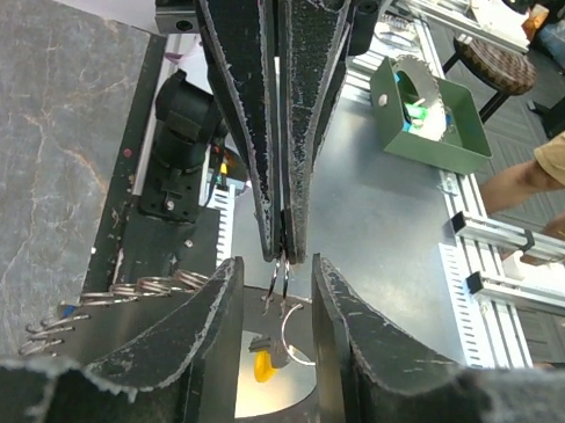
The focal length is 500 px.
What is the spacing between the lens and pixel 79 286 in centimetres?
51.9

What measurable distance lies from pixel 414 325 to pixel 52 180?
0.491m

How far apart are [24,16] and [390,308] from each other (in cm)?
65.2

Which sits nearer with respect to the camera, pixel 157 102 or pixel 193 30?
pixel 193 30

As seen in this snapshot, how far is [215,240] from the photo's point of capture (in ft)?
2.026

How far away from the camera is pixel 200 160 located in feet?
2.098

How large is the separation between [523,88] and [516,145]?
118.5cm

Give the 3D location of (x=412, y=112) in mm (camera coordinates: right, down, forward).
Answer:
(238, -181, 912)

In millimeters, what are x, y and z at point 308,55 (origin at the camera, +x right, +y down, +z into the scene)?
(7, -40, 128)

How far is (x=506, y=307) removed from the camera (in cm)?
76.9

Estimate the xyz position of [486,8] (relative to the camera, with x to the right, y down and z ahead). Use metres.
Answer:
(0.548, -0.546, 1.326)

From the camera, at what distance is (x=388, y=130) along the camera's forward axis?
33.70 inches

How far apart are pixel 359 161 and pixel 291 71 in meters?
0.704

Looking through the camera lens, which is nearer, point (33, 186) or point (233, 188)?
point (33, 186)

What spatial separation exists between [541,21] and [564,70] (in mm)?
418

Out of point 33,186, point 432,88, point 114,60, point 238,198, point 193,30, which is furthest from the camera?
point 432,88

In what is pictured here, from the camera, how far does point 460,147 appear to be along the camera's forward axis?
2.817 feet

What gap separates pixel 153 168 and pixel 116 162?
4.6 centimetres

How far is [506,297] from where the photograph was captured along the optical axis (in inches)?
30.00

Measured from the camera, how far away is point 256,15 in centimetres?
12.4

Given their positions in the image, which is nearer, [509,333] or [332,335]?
[332,335]

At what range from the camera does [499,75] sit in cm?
161.2

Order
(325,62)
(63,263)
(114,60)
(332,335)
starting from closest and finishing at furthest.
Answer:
(332,335) → (325,62) → (63,263) → (114,60)
